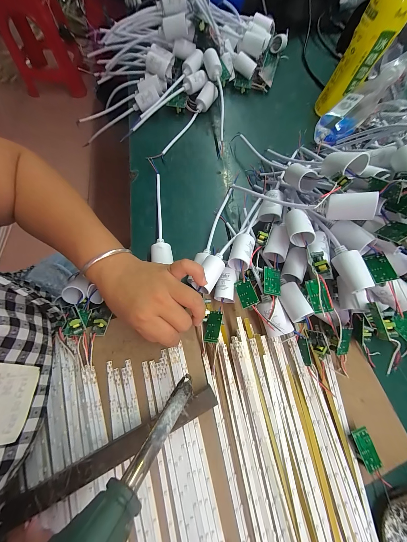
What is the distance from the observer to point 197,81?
0.398 metres

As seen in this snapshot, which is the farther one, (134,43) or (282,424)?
(134,43)

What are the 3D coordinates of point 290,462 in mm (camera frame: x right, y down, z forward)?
(91, 200, 212)

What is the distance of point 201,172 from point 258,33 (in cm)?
34.2

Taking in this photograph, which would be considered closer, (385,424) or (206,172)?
(385,424)

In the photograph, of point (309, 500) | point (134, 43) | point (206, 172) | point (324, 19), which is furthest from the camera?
point (324, 19)

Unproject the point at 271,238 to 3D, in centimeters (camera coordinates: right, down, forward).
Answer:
(9.0, -4.3, 27.1)

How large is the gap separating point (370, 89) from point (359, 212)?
371mm

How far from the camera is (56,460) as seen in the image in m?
0.214

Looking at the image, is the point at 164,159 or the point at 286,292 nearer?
the point at 286,292

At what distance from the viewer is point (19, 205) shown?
0.762 ft

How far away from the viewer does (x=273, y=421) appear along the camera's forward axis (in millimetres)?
226

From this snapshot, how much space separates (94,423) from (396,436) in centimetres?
35.2

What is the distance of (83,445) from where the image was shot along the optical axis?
220 mm

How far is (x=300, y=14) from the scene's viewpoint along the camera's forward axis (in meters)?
0.517

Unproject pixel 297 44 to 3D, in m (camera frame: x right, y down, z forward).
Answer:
(0.241, -0.581, 0.519)

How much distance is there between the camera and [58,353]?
0.826 feet

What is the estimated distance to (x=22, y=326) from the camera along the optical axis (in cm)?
19.1

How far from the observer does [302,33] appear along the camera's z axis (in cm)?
50.7

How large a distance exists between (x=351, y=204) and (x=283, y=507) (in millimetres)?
318

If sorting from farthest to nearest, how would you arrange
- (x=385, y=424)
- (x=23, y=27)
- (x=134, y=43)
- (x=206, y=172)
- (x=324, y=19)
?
(x=23, y=27), (x=324, y=19), (x=134, y=43), (x=206, y=172), (x=385, y=424)

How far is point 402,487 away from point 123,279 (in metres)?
0.386

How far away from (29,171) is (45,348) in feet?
0.672
